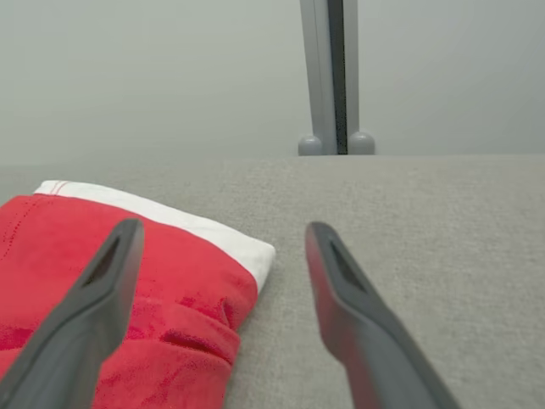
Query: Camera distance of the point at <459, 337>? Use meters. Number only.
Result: 0.196
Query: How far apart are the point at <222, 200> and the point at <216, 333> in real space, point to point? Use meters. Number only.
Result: 0.160
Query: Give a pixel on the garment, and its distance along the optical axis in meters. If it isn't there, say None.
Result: <163, 396>, 0.146 m
